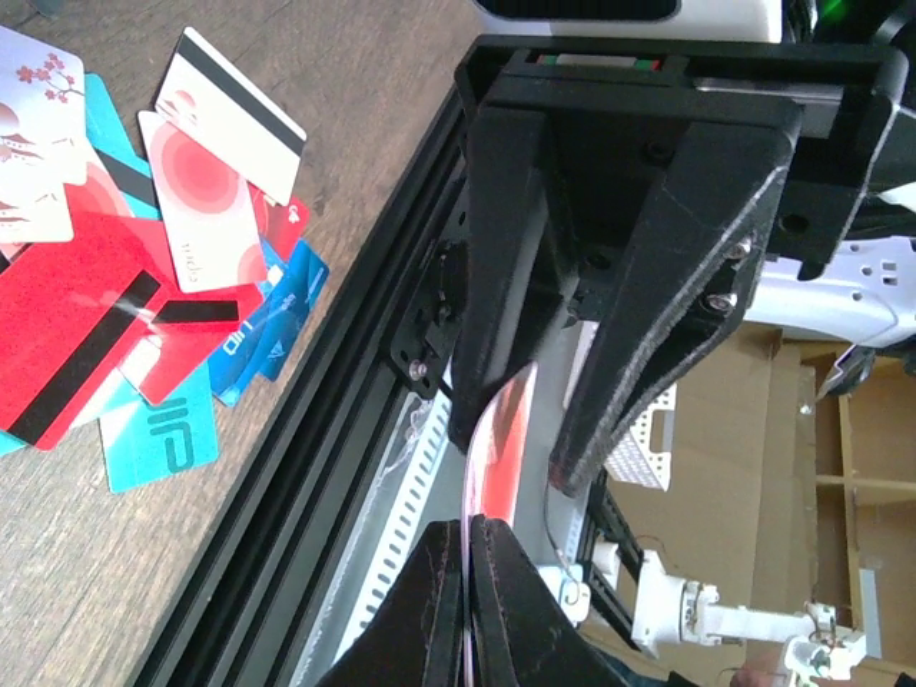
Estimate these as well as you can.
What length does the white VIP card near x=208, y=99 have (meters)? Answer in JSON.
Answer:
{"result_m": 0.084}
